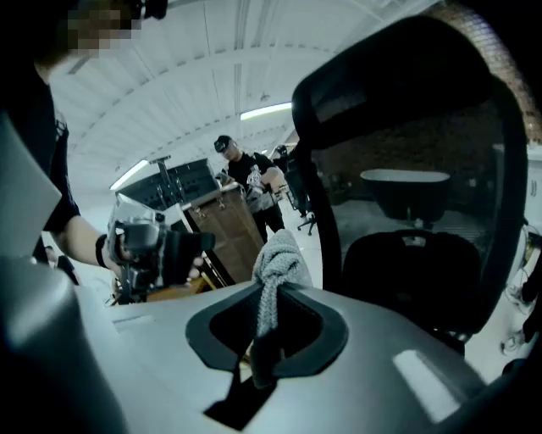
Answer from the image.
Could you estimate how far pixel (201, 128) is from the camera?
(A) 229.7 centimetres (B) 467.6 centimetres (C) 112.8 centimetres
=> A
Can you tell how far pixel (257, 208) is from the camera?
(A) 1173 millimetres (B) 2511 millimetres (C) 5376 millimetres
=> A
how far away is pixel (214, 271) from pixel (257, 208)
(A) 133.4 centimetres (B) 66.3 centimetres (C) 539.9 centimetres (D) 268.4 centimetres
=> B
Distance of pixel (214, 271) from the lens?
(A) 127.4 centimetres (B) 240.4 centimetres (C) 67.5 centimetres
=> C
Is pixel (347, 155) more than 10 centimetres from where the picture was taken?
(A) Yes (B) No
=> A
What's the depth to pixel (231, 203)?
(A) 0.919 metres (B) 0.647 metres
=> B
